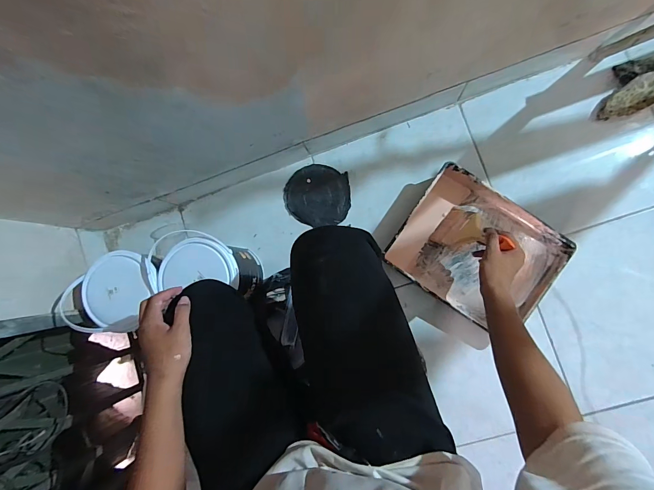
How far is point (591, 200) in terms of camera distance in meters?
0.779

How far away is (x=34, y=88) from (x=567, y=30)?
0.905 m

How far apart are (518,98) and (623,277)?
1.573 feet

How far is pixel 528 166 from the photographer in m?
0.796

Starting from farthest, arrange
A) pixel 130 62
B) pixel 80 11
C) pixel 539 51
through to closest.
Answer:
pixel 539 51 → pixel 130 62 → pixel 80 11

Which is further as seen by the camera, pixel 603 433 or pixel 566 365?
pixel 566 365

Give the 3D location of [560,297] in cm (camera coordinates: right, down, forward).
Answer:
(54.6, 12.4, 77.3)

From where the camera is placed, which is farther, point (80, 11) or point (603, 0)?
point (603, 0)

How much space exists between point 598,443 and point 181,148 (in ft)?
2.519

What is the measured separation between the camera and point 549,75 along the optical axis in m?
0.786

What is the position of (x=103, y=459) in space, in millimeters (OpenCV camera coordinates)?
(-531, 510, 786)

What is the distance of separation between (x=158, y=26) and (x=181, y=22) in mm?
27

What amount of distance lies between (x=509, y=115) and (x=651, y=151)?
0.318 metres

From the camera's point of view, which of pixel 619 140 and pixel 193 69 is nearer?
pixel 193 69

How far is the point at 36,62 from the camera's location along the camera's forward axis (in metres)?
0.375

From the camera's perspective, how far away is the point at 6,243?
0.719m

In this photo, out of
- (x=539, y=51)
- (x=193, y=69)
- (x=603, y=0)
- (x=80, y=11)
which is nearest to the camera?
(x=80, y=11)

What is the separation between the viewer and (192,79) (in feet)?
1.592

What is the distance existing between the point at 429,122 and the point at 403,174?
0.149 m

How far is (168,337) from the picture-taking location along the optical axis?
1.630ft

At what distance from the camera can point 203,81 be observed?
496 mm

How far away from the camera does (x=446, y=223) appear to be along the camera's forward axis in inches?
31.15

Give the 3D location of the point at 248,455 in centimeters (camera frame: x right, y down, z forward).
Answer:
(-13.0, 35.0, 54.9)
